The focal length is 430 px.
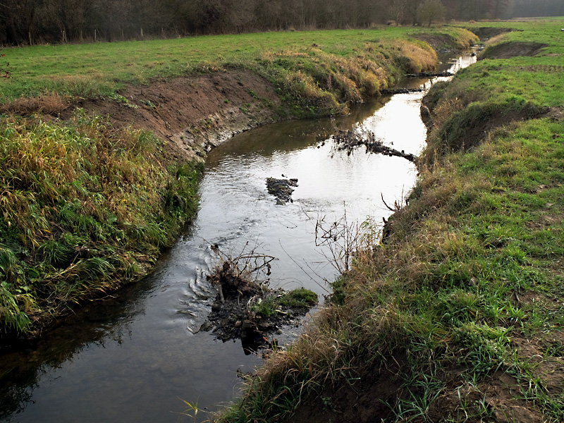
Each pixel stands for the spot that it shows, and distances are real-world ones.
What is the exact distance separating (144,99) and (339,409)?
13.6 meters

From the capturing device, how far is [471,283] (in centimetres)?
513

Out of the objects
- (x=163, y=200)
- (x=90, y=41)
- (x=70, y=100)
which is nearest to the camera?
(x=163, y=200)

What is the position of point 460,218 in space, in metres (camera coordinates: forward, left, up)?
(7.05, -2.93, -0.12)

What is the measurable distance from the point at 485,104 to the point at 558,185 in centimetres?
625

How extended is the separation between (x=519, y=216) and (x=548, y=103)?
7.86m

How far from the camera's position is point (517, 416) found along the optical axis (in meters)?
3.44

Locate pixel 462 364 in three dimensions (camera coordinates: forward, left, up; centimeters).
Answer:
(408, -173, -146)

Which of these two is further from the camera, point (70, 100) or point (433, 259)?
point (70, 100)

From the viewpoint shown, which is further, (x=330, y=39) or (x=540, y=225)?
(x=330, y=39)

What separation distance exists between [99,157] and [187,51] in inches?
753

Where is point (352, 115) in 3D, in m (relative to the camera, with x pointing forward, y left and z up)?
(22.17, -3.67, 4.99)

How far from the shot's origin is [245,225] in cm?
1035

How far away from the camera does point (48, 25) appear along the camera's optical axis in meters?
32.8

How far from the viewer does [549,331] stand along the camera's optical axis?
13.9ft

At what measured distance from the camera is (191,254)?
917 cm

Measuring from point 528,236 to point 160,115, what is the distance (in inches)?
491

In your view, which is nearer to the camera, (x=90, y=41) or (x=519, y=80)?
(x=519, y=80)

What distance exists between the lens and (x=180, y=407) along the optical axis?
537 centimetres

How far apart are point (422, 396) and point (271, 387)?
1661 mm

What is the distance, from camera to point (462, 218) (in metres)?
7.08

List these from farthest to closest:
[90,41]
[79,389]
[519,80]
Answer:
[90,41], [519,80], [79,389]

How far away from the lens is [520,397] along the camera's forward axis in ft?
11.7
